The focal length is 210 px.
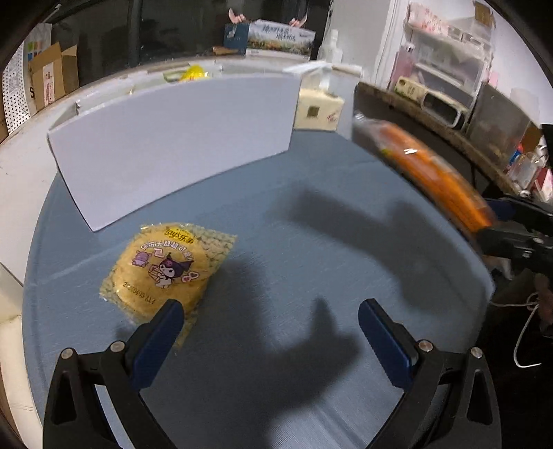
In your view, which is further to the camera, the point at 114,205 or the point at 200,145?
the point at 200,145

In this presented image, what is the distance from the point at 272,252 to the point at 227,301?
56mm

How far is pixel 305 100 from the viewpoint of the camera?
31.3 centimetres

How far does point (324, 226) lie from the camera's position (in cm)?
20.7

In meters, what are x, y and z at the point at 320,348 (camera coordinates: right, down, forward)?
(0.033, 0.076, 0.131)

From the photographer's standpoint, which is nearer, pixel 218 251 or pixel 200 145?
pixel 218 251

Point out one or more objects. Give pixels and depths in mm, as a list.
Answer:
- yellow cartoon snack bag [169,269]: 134 mm
- white box [172,138]: 168 mm

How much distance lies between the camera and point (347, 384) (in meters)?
0.11

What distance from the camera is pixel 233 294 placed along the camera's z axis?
0.15m

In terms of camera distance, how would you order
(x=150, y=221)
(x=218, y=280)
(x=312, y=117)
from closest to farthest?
(x=218, y=280), (x=150, y=221), (x=312, y=117)

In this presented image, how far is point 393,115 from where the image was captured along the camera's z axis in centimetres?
62.7

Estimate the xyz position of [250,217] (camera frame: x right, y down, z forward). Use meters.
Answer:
(-0.021, -0.021, 0.202)

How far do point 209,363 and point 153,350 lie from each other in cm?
5.9

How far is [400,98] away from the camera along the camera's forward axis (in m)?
0.44

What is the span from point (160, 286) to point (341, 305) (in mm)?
133

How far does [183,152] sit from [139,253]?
0.363 feet

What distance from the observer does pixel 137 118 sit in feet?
0.42

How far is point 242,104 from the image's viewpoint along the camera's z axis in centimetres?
19.1
